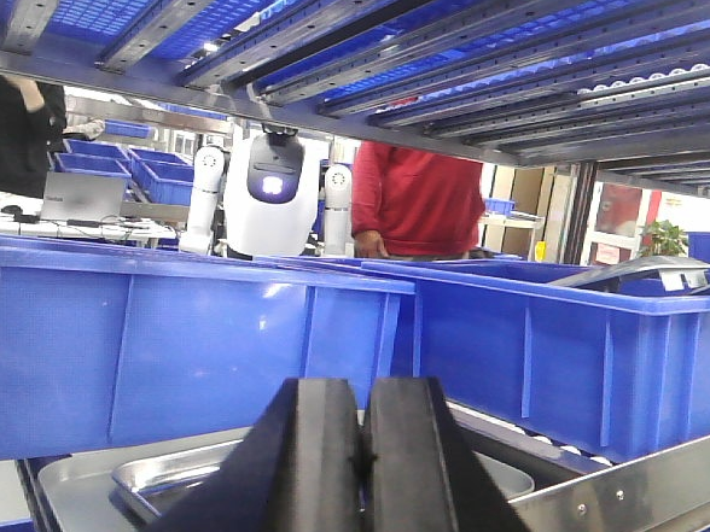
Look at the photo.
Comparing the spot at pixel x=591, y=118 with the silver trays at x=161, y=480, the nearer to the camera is the silver trays at x=161, y=480.
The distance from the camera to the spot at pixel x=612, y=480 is 528 millimetres.
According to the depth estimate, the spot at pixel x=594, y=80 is 924 millimetres from the camera.
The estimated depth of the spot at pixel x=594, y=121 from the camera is 1077 millimetres.
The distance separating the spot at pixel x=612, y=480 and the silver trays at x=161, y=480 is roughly 385 millimetres.
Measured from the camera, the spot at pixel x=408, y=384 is 111 millimetres away.
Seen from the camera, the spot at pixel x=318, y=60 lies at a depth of 913 millimetres.
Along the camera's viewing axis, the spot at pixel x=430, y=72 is 916 millimetres out.
